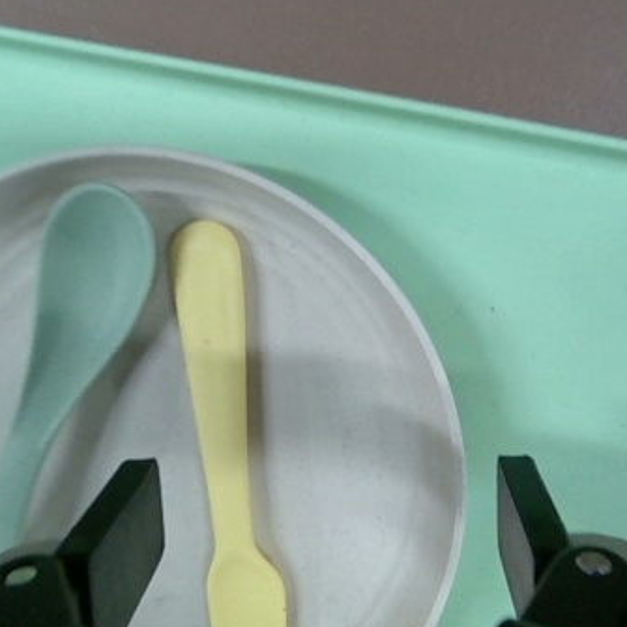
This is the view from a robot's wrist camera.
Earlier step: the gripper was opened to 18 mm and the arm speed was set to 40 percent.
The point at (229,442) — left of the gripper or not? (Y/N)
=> Y
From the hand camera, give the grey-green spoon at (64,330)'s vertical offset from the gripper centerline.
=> 0.019 metres up
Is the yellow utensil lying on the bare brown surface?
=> No, the yellow utensil is lying on a plate.
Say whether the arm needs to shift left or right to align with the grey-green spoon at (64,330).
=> Left
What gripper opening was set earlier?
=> 18 mm
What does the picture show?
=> A pale grey plate holding a grey-green spoon and a yellow utensil sits on a mint green tray on a brown surface, with dark gripper fingers at the lower edge.
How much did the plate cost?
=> I can't tell the plate's price from a photo.
